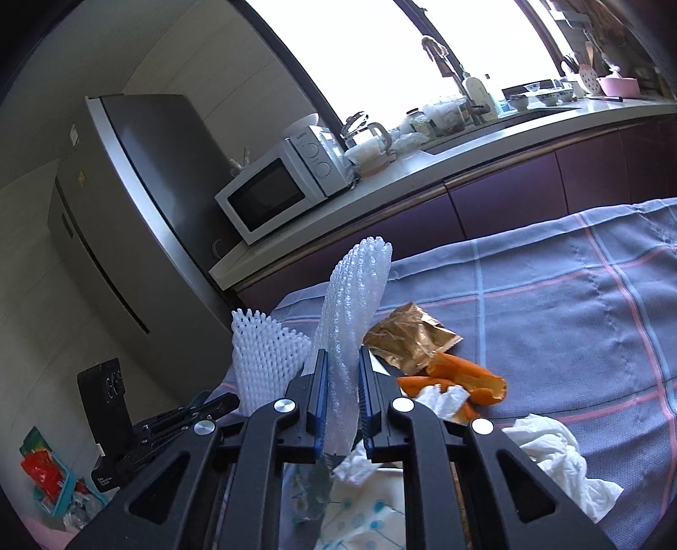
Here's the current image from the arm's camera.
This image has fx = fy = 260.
[request] In this picture, how far from the camera is the fridge at pixel 127,220, in cm? Leave out the unit.
[reply] 62.2
[request] Is pixel 405,160 set back farther from the camera than the gold wrapper at pixel 406,338?
[reply] yep
[request] Estimate the real-world distance between pixel 394,147 and the gold wrapper at pixel 406,338. Use cm. Leave out the unit.
[reply] 96.2
[request] What's nearer the camera in this picture, pixel 371,375 or pixel 256,275?
[reply] pixel 371,375
[request] Tell me the depth offset from pixel 353,366 to pixel 394,147. Use cm. Leave out the unit.
[reply] 83.5
[request] does pixel 322,150 sit further than 30 cm away from the lens
[reply] yep
